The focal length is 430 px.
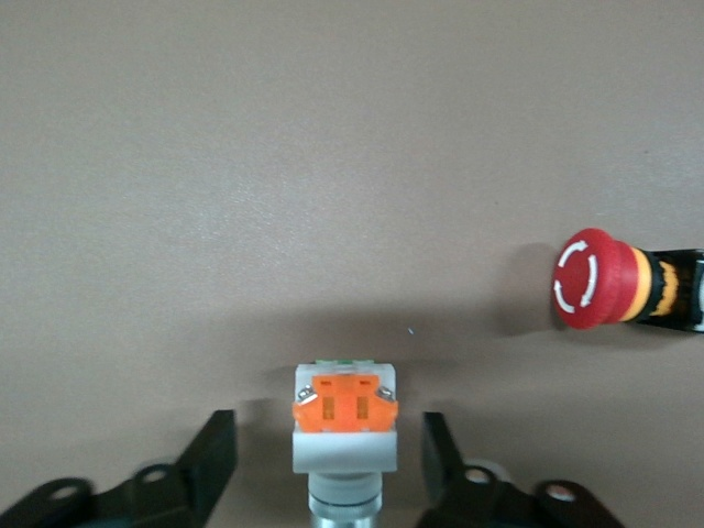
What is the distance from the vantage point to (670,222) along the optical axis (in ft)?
0.590

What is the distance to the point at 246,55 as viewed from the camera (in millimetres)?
177

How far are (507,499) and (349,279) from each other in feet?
0.318

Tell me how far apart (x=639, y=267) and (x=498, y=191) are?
2.32 inches

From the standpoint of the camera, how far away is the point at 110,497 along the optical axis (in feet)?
0.357

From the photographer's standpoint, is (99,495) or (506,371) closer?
(99,495)

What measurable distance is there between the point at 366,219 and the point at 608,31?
13.2cm

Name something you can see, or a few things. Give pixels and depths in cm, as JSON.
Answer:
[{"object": "orange-faced button", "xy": [344, 424], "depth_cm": 14.8}, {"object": "orange-striped button", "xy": [627, 285], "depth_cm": 14.7}]

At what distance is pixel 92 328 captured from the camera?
0.173 meters

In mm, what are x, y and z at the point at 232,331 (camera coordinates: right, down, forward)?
(-50, 26, 175)

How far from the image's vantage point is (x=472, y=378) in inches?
6.97

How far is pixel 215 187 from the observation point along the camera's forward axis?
17.5cm

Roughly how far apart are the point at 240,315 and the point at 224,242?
3.1 centimetres

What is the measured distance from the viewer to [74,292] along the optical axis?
0.173 metres

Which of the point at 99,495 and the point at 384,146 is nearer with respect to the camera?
the point at 99,495

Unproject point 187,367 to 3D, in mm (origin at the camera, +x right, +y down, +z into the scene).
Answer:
(-69, 41, 174)

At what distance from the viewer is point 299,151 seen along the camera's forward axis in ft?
0.579
